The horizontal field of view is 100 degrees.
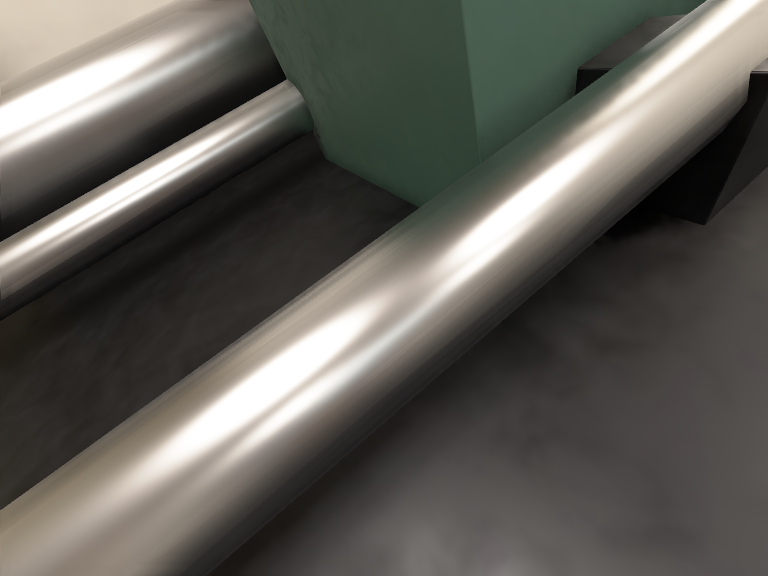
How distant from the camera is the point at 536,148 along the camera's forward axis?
0.214m

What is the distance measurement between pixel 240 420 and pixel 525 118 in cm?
36.0

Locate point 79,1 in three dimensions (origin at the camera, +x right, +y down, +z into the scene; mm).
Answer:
(-1031, -970, 1097)

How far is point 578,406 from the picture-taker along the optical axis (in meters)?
0.260

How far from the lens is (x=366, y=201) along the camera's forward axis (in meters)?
0.570

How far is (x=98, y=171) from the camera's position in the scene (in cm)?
65.4

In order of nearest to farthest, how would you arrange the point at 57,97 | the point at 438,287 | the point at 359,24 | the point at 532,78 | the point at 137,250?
the point at 438,287 → the point at 532,78 → the point at 359,24 → the point at 57,97 → the point at 137,250

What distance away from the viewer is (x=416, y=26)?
0.283 meters

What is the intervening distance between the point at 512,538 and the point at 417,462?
0.268ft

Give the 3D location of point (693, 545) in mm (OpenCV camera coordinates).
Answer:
(185, 154, 193)

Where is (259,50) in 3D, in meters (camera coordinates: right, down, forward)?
(-0.262, -0.500, 0.683)

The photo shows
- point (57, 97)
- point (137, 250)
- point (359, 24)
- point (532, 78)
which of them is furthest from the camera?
point (137, 250)

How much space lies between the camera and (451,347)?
0.191 meters

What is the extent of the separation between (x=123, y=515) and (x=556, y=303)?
1.155ft

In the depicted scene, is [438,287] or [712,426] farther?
[712,426]

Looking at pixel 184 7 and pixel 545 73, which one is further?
pixel 184 7

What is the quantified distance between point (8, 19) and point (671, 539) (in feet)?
6.263

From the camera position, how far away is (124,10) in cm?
116.0

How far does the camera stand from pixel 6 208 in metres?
0.601

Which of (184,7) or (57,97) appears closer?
(57,97)

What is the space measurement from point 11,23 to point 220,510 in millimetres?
1726

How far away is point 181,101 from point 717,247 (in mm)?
876

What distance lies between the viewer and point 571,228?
0.206 meters
